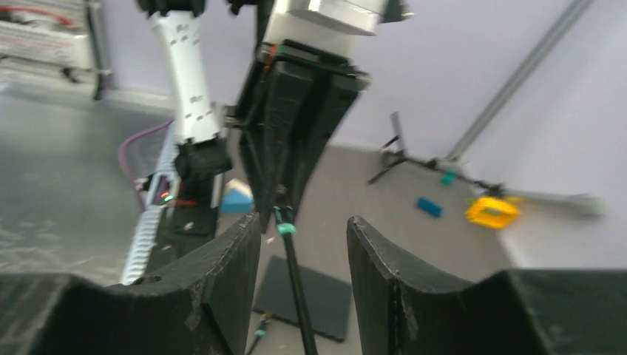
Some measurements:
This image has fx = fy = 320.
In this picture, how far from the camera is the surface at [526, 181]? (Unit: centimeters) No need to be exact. About 80 cm.
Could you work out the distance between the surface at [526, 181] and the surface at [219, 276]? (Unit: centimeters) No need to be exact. My estimate is 92 cm.
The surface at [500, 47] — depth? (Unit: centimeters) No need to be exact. Maybe 78 cm.
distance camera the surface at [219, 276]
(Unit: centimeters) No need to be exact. Maybe 8 cm.
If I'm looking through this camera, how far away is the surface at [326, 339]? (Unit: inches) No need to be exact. Close to 20 in.
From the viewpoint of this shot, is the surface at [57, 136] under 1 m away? Yes.
